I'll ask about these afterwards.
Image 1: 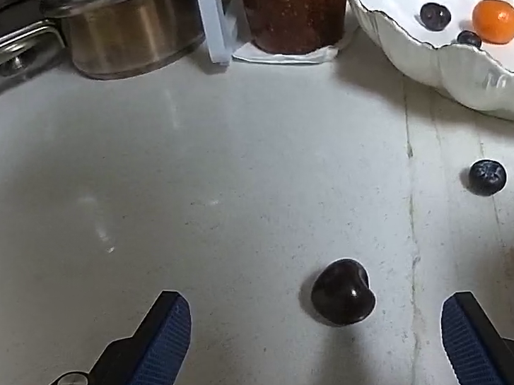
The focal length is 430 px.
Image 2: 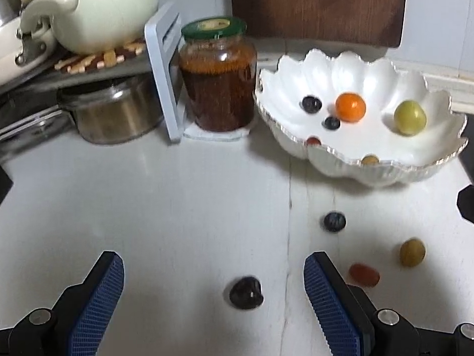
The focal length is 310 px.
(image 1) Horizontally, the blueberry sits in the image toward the right.
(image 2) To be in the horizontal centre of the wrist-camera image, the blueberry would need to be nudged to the left.
